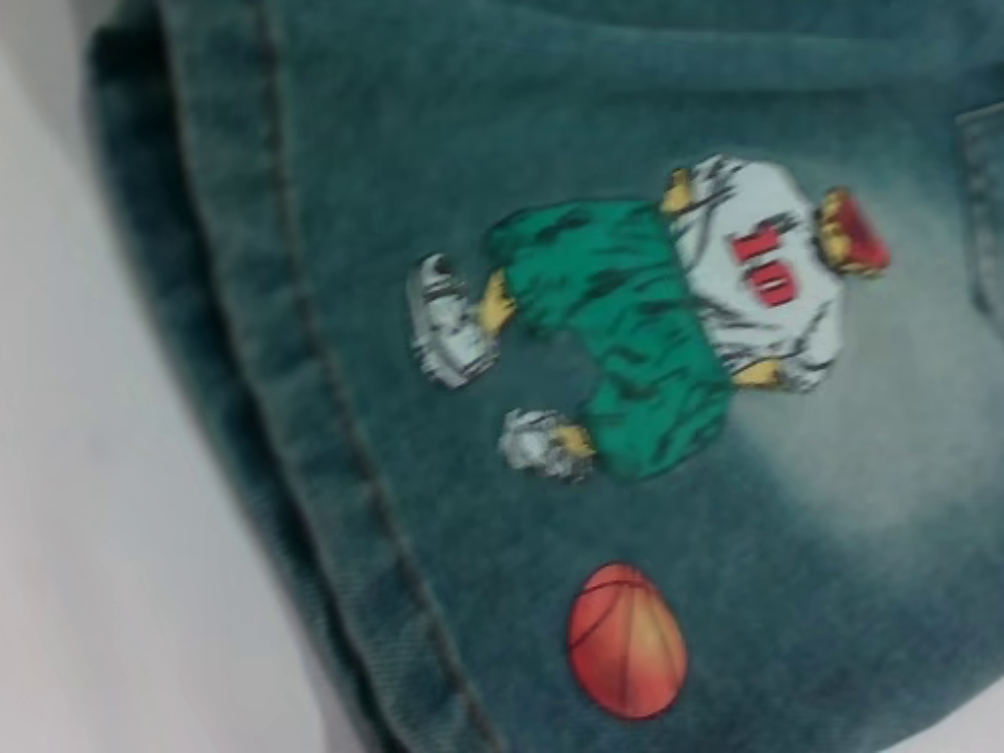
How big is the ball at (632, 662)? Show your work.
Actual size ≈ 2.6 cm
Opposite edges: (590, 578), (658, 714)
Size in the image = √((658 - 590)² + (714 - 578)²) = 152 px
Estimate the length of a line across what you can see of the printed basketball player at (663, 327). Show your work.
Actual size ≈ 5.5 cm
Opposite edges: (602, 201), (716, 434)
Size in the image = √((716 - 602)² + (434 - 201)²) = 259 px
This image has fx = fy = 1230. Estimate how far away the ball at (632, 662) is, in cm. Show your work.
Depth = focal length · actual size / size in the image = 1230 · 2.6 / 152 = 21.0 cm
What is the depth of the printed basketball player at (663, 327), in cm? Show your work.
Depth = focal length · actual size / size in the image = 1230 · 5.5 / 259 = 26.1 cm
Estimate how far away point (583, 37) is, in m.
0.245
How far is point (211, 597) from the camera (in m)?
0.181
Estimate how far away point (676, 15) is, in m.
0.293
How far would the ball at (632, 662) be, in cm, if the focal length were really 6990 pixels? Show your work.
Depth = focal length · actual size / size in the image = 6990 · 2.6 / 152 = 119.6 cm
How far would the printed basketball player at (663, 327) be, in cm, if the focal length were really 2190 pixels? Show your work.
Depth = focal length · actual size / size in the image = 2190 · 5.5 / 259 = 46.5 cm
